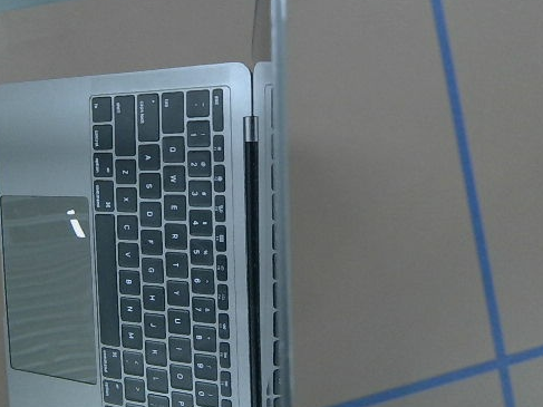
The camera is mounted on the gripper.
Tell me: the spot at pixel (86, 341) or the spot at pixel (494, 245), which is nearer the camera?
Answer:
spot at pixel (86, 341)
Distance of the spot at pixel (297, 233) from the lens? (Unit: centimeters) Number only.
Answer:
44.7
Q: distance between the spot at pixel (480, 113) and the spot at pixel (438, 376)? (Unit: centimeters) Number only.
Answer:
23.7
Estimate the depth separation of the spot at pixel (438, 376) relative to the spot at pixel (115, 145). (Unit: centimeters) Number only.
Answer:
13.5
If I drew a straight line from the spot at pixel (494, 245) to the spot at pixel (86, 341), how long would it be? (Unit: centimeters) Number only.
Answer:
35.4
